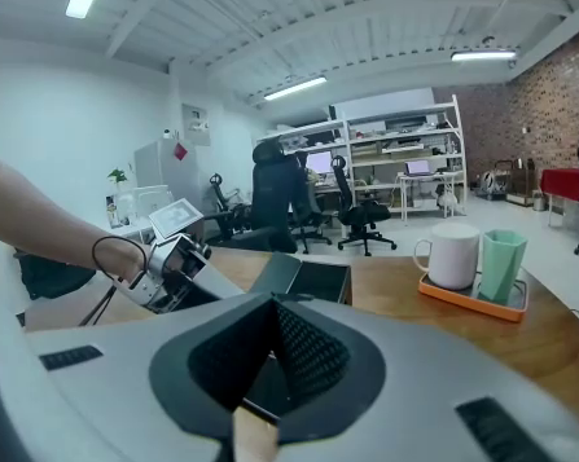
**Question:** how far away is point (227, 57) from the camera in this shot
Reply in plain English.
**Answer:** Looks like 6.8ft.

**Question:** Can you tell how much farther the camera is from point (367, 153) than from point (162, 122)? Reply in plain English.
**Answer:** Something like 3.4ft.

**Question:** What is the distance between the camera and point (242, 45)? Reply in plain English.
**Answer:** Its depth is about 6.3ft.

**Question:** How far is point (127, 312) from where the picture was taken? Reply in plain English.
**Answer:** Its depth is about 1.1ft.

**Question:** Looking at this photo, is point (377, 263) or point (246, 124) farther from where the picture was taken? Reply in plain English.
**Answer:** Point (246, 124).

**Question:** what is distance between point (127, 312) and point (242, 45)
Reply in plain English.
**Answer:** Roughly 10.4ft.

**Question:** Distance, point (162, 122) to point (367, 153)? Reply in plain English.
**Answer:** About 10.6ft apart.

